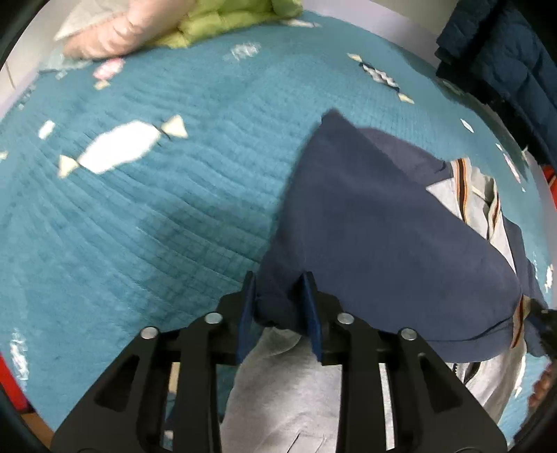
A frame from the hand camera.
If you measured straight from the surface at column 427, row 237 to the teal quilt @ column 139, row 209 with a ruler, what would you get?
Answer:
24.7 cm
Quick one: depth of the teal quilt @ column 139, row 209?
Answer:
14.8 cm
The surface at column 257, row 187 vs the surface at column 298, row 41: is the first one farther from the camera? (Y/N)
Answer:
N
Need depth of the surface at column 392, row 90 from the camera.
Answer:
27.7 cm
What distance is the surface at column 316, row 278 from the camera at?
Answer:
13.7 cm
